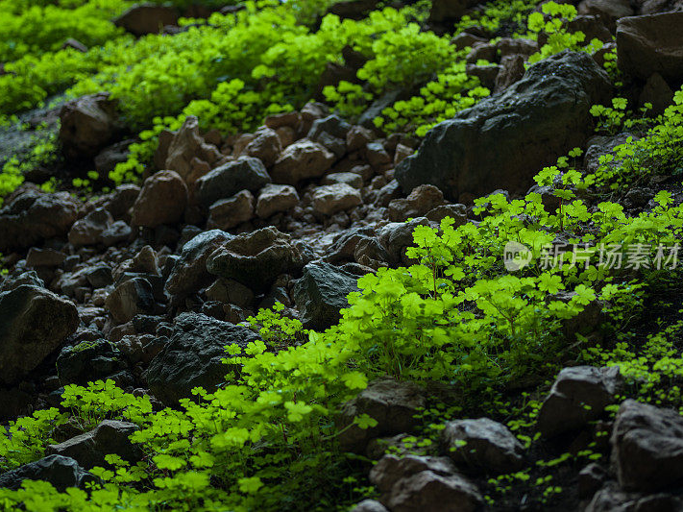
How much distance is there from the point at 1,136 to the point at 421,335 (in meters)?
9.58

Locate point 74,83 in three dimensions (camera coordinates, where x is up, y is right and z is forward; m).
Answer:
(3.25, -5.03, 12.14)

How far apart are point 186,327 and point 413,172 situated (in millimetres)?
2727

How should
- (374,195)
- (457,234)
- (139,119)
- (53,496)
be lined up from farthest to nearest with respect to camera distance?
(139,119)
(374,195)
(457,234)
(53,496)

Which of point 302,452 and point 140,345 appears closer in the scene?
point 302,452

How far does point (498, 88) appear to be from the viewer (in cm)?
724

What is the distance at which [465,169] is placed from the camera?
6.11 m

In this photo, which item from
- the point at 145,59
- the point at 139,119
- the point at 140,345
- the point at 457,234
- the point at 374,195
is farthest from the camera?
the point at 145,59

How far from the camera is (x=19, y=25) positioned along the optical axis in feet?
47.0

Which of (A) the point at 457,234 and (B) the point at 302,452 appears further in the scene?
(A) the point at 457,234

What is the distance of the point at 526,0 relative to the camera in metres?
9.88

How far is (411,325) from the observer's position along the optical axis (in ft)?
12.1

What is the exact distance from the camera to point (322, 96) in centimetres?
858

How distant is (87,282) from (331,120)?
10.7ft

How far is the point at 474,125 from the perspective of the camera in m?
6.20

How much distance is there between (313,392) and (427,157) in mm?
3377

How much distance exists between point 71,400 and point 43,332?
114 centimetres

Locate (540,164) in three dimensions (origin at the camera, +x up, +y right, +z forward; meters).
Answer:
(0.84, 1.83, 6.00)

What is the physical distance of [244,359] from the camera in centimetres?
386

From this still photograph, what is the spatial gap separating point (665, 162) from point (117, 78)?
779 cm

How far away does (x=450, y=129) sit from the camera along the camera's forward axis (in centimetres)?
624

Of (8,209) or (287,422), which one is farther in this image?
(8,209)

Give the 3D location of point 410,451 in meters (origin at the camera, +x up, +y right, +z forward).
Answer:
(-0.98, 0.35, 3.27)
